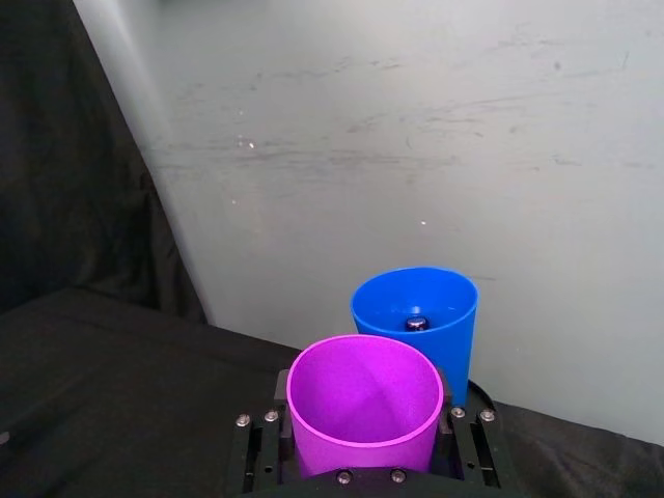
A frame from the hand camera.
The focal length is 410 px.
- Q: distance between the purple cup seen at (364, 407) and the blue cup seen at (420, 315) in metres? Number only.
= 0.083
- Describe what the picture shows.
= A purple cup and a blue cup sit close together by a black gripper, with black cloth and a scuffed grey panel behind them.
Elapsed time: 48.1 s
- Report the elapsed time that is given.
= The elapsed time is 48.1 s.
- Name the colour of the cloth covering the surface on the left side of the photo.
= Black
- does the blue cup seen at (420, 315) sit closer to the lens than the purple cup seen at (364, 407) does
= no
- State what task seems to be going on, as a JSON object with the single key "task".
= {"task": "handling cups with a gripper"}
